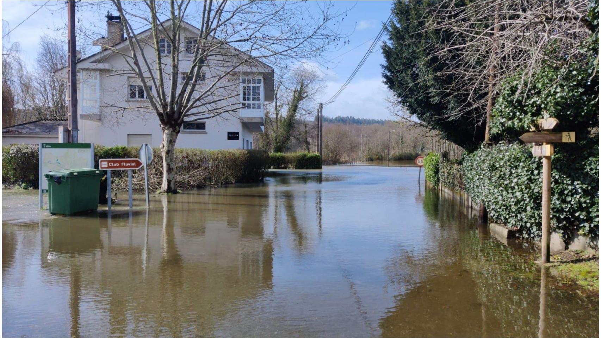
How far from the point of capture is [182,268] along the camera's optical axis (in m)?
6.50

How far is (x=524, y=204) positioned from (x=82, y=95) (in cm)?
2486

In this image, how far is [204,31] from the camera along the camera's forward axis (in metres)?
15.7

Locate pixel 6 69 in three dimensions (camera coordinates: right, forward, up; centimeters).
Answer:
(-2207, 3488, 746)

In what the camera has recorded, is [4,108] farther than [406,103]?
Yes

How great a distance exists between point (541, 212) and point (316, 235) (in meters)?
4.01

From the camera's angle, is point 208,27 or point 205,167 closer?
point 208,27

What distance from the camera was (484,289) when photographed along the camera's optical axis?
560cm

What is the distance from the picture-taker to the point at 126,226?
388 inches

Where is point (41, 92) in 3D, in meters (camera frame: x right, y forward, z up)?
(-25.31, 45.50, 7.50)

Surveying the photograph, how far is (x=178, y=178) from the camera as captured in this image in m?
18.9

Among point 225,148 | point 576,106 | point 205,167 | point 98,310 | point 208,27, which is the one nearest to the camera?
point 98,310

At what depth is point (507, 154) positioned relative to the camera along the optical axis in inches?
328

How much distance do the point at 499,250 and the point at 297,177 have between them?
73.5 feet

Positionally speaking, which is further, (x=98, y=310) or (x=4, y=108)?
(x=4, y=108)

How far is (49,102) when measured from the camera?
45.8 metres

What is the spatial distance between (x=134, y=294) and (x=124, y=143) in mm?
24088

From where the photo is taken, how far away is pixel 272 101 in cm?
3734

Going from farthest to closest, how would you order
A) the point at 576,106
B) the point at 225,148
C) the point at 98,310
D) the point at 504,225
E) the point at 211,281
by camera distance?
the point at 225,148 → the point at 504,225 → the point at 576,106 → the point at 211,281 → the point at 98,310

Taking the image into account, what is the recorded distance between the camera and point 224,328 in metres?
4.37

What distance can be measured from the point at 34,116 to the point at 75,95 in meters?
37.8

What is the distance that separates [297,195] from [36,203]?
337 inches

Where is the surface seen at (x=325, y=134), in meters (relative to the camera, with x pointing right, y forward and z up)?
(4.18, 78.38, 5.85)
